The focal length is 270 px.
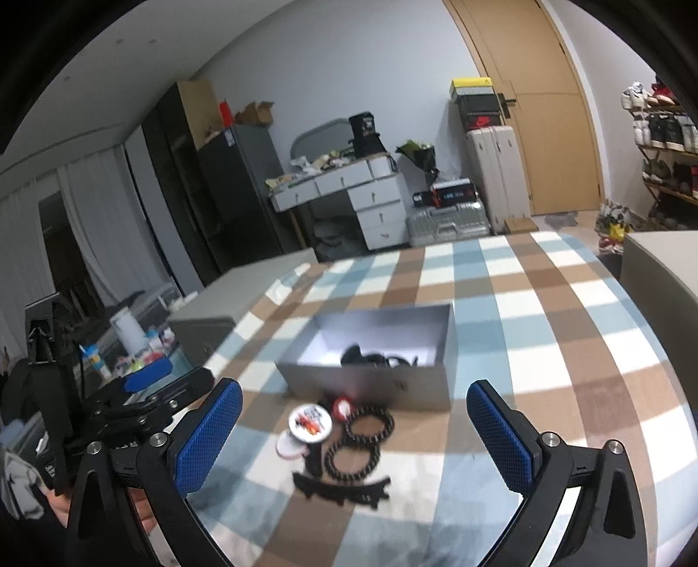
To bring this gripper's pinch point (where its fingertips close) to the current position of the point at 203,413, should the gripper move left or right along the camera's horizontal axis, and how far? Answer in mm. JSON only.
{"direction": "left", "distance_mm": 54}

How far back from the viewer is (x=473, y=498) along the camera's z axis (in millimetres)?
148

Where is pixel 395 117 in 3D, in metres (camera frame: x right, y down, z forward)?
(0.309, -1.440, 1.706)

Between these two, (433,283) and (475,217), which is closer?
(433,283)

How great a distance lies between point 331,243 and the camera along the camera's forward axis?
2081 millimetres

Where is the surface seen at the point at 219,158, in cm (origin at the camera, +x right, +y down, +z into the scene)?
(-111.7, -118.4, 176.6)

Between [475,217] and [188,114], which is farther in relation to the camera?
[188,114]

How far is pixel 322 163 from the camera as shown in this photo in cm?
176.6

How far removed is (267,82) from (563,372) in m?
2.782

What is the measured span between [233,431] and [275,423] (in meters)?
0.064

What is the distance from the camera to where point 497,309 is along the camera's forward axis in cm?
33.6

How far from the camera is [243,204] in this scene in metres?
1.955

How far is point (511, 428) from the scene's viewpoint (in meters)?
0.070

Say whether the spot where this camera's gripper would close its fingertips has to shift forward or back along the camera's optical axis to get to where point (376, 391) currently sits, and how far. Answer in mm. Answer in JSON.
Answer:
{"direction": "forward", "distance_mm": 116}

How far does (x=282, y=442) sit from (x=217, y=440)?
0.205 meters

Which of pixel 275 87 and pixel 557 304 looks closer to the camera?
pixel 557 304

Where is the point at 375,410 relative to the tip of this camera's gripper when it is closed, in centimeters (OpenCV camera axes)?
(1.8, 7.1, 12.6)

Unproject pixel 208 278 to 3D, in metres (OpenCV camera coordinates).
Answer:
(-1.631, -0.268, 2.659)

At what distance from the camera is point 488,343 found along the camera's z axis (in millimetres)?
289

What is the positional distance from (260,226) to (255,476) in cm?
207.8

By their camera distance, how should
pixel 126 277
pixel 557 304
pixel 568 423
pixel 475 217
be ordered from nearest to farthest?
1. pixel 568 423
2. pixel 557 304
3. pixel 475 217
4. pixel 126 277

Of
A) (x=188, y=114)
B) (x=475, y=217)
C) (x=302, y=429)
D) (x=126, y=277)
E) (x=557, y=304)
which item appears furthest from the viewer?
(x=126, y=277)

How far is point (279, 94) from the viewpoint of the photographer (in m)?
1.796

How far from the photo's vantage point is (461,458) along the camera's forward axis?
7.21 inches

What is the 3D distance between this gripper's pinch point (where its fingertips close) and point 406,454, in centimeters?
13.0

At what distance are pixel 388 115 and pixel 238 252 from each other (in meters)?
1.741

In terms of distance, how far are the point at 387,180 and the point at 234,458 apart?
67.30 inches
